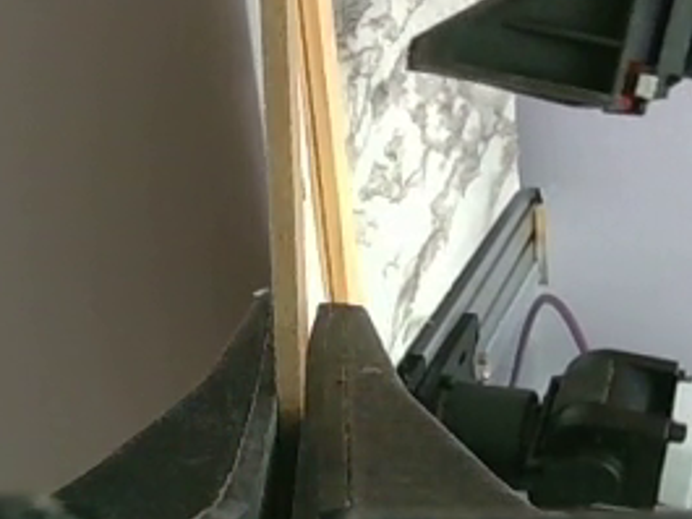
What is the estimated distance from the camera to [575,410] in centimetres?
57.7

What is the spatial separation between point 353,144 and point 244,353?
40.1 cm

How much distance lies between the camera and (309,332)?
124mm

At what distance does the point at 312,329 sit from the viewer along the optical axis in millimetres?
128

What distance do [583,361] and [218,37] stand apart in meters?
0.34

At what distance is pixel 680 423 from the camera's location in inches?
22.13

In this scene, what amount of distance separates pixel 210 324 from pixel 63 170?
105 millimetres

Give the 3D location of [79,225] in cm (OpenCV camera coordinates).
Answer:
(-8.1, -1.1, 31.2)

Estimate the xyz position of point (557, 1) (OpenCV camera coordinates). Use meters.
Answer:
(0.084, -0.103, 0.401)

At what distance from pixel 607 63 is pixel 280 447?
34.2 cm

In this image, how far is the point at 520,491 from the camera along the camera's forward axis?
59.9 centimetres

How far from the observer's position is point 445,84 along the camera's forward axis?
64.8 centimetres

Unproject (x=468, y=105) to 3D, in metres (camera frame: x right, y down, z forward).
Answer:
(0.084, -0.106, 0.696)

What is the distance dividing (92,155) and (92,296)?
4.4 centimetres

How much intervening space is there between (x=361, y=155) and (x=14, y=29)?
263mm

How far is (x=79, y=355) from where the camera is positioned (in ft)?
1.04

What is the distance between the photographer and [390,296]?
0.58 meters

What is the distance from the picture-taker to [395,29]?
555 millimetres
